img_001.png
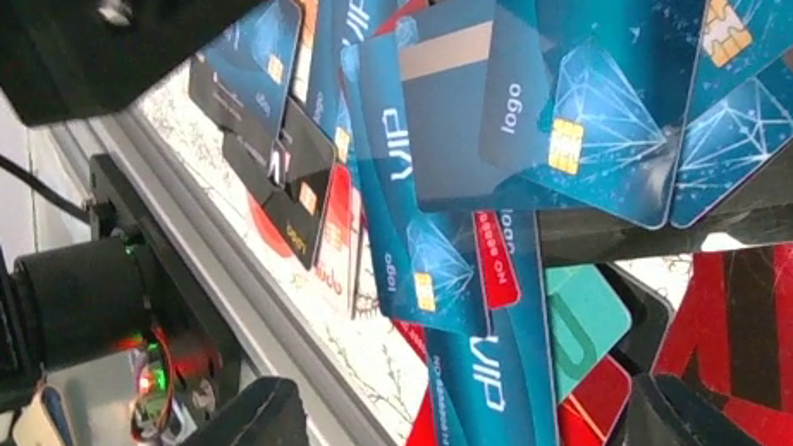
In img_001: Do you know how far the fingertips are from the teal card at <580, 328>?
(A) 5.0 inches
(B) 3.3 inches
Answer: B
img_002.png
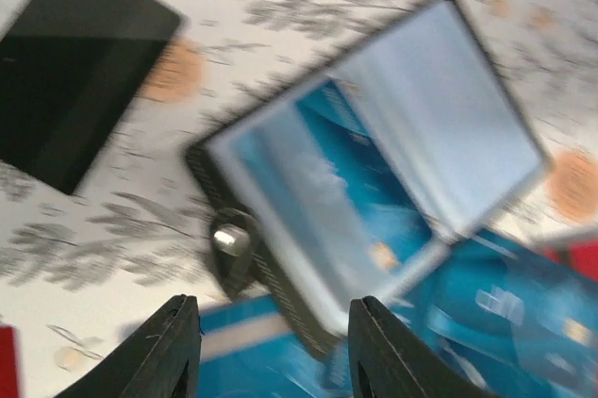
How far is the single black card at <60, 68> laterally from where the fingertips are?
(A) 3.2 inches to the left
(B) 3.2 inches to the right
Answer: A
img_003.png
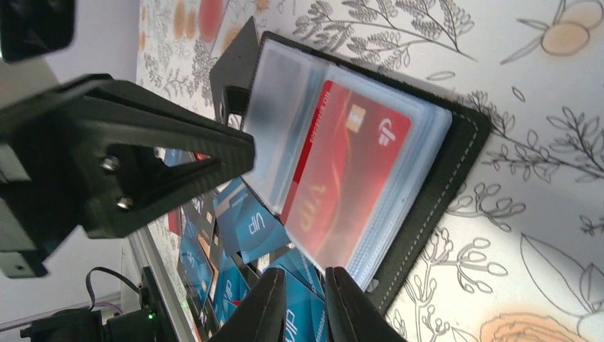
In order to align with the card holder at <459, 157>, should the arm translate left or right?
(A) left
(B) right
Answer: B
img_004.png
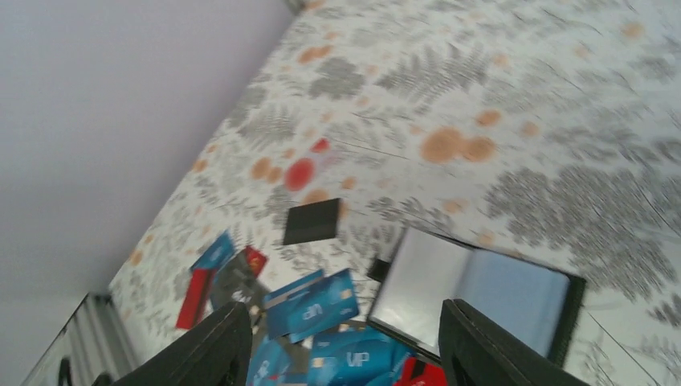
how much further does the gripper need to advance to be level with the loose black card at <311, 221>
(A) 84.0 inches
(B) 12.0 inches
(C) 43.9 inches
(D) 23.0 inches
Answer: B
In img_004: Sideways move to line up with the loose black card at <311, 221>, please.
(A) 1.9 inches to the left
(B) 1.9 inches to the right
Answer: A
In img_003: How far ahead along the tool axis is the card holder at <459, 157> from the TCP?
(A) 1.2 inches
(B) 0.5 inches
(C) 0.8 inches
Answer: A
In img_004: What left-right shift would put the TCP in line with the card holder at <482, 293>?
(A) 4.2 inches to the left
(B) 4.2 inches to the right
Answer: B
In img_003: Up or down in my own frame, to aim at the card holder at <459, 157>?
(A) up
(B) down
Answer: A
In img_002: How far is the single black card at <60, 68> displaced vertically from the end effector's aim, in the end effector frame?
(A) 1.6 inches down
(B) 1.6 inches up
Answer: B
